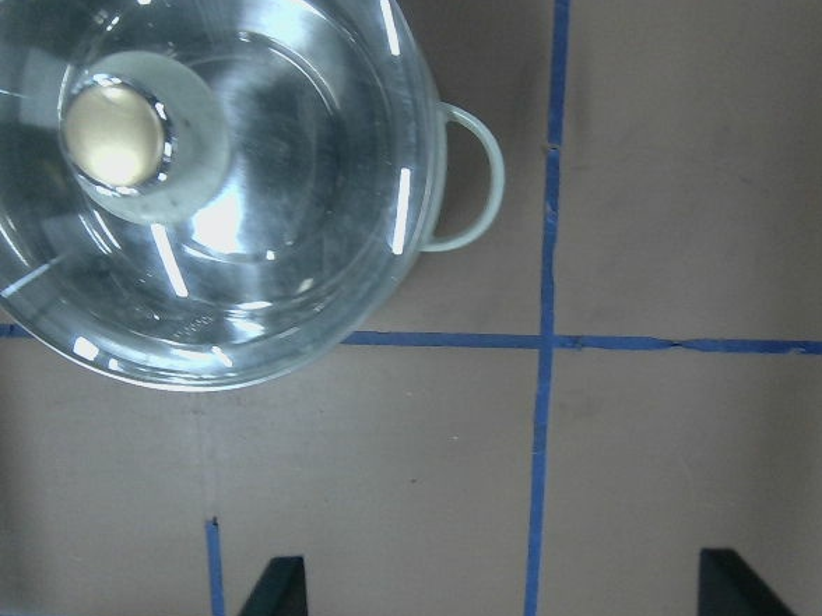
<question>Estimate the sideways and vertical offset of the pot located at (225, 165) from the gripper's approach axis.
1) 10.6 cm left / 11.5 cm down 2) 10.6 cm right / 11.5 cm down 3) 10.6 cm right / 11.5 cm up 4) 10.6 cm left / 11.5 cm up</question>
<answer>4</answer>
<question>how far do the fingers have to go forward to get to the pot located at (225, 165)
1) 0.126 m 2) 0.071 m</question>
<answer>1</answer>
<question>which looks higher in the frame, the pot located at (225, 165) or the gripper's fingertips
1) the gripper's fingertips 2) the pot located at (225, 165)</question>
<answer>2</answer>
